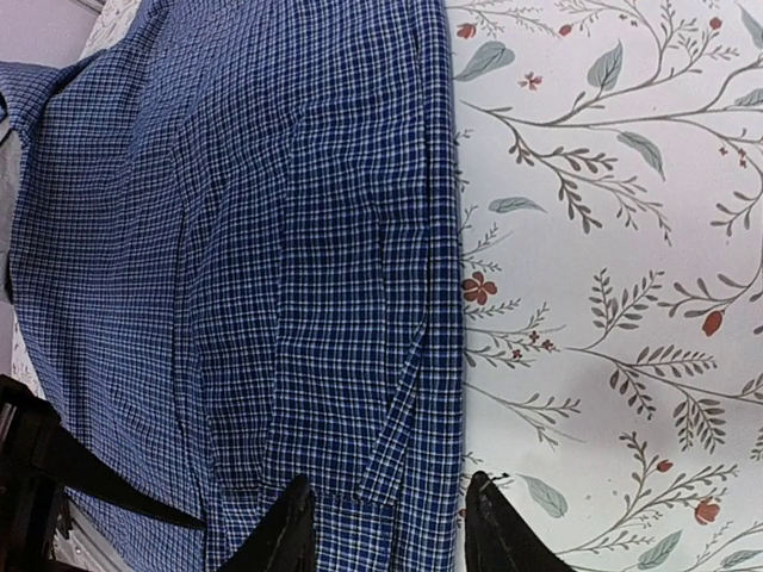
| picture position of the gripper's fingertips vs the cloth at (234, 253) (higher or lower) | lower |
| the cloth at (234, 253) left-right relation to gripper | left |
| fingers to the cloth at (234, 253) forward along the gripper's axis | 0.14 m |
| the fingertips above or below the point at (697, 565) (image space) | above |
